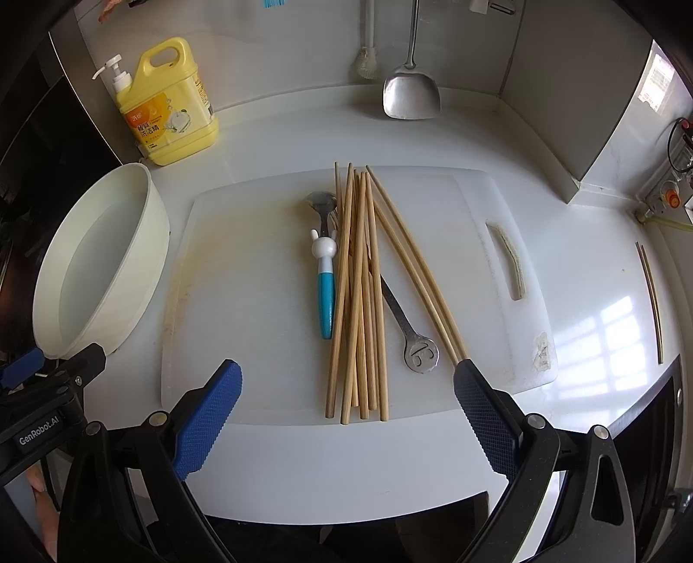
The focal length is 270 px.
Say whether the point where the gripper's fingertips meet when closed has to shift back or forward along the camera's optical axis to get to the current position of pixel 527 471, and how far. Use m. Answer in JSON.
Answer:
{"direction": "back", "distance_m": 0.084}

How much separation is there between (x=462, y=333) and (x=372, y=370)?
3.39 inches

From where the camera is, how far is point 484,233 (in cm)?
25.7

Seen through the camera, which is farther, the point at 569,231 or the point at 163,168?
the point at 163,168

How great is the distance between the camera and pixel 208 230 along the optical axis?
0.270 m

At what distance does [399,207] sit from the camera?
26.8 centimetres

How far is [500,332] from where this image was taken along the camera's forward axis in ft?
0.707

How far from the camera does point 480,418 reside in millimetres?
82

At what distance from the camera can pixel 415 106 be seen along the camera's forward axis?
0.331 meters

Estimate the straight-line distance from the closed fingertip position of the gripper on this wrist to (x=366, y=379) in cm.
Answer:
7.5

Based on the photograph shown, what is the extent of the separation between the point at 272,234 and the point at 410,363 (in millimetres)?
182

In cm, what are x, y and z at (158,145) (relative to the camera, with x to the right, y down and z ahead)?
(-31.3, -24.8, 30.2)

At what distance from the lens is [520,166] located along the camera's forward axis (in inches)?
12.61

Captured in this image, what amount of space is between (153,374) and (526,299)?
1.291 feet

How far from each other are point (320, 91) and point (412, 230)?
32.2cm

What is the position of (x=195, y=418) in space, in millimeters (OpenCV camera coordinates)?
(-50, 40, 69)

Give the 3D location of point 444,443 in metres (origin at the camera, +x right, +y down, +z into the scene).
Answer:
(0.079, 0.121, 0.185)

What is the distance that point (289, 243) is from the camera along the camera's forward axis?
255mm

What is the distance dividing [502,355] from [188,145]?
52.0 cm

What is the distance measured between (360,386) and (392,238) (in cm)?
13.8

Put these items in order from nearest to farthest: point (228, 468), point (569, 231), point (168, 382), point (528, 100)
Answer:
point (228, 468) → point (168, 382) → point (569, 231) → point (528, 100)

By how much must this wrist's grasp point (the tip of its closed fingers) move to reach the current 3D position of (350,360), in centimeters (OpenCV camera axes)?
(0.1, 1.2, 6.6)

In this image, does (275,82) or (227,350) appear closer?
(227,350)

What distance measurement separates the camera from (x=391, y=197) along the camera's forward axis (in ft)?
0.902

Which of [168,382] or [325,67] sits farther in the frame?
[325,67]

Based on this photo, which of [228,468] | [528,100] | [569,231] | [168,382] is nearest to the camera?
[228,468]

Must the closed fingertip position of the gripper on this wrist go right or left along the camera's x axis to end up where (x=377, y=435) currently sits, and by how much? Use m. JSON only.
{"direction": "right", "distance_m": 0.022}
